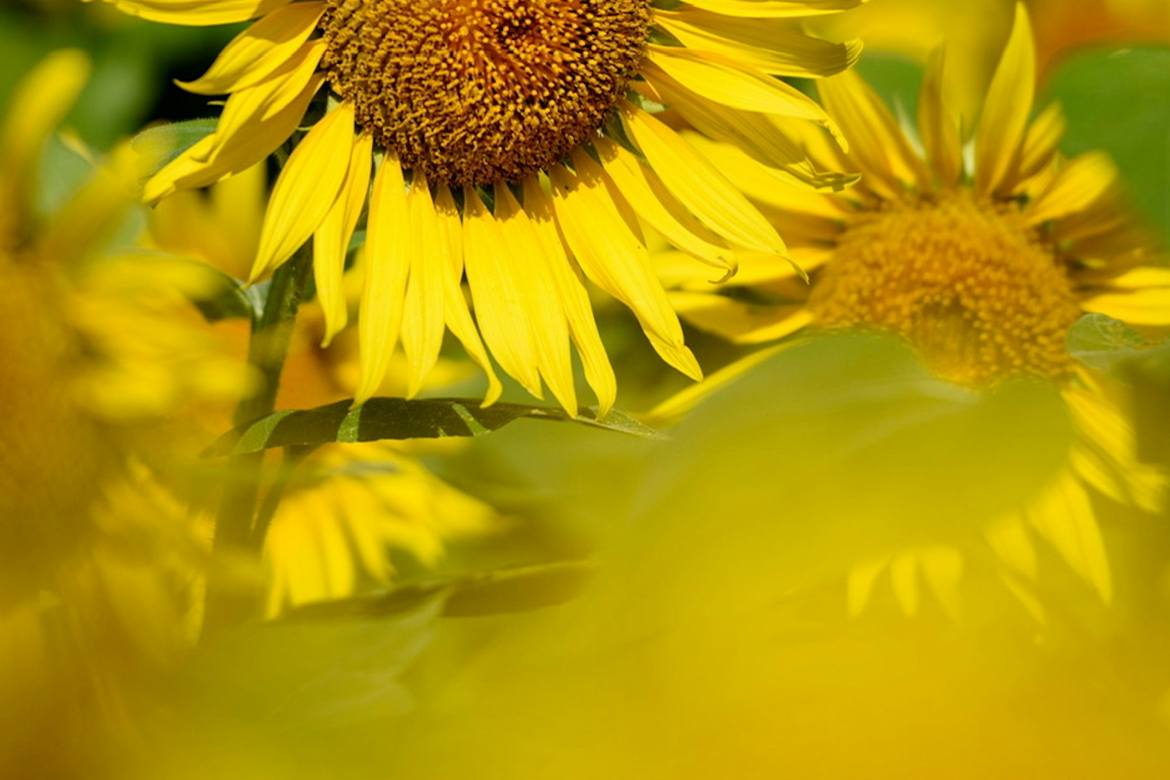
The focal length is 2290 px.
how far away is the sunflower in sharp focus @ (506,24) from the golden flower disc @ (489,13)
0.5 cm
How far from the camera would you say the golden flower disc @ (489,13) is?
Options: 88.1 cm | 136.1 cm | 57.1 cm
57.1 cm
